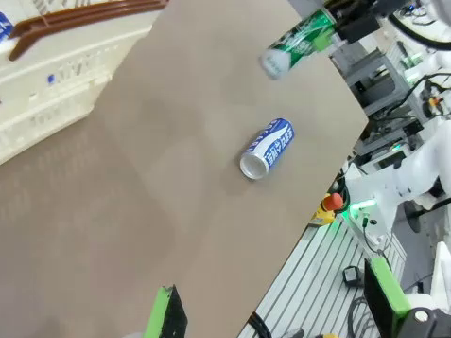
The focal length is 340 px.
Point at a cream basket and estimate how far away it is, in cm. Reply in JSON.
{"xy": [20, 81], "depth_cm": 20.1}
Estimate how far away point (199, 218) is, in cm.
45.8
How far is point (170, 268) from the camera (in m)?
0.400
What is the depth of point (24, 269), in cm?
27.6
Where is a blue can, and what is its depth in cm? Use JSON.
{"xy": [266, 149], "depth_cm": 53.8}
